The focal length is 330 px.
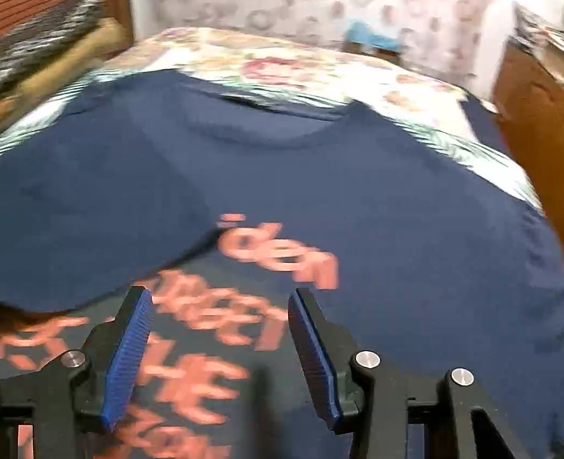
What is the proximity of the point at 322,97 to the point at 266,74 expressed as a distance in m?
0.789

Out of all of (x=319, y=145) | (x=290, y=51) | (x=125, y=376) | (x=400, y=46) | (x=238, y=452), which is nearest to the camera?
(x=125, y=376)

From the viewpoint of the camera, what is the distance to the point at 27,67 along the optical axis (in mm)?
258

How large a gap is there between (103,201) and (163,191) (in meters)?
0.046

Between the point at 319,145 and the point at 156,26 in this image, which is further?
the point at 156,26

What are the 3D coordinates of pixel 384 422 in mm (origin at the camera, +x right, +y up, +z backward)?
(24, -41, -63)

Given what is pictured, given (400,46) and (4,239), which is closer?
(4,239)

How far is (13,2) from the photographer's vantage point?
1.863 ft

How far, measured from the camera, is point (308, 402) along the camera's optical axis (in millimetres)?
153

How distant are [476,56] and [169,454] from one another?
229.7 centimetres

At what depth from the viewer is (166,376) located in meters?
0.151

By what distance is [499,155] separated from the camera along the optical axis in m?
0.348

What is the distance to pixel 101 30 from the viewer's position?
349 mm

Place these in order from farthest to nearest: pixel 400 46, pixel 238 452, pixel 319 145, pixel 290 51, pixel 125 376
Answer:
pixel 400 46
pixel 290 51
pixel 319 145
pixel 238 452
pixel 125 376

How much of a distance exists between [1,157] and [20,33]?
20.6cm

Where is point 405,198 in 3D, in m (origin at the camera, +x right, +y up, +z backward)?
(0.101, 0.023, -0.263)

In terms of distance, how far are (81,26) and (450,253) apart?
46.4cm

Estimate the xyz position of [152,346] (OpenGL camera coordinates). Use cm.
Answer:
(-6.5, -6.2, -16.1)

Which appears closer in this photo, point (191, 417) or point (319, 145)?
point (191, 417)

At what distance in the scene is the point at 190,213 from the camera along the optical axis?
226 millimetres

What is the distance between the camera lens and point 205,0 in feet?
5.806

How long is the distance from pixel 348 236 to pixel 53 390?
19.9 centimetres

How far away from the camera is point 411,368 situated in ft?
0.555
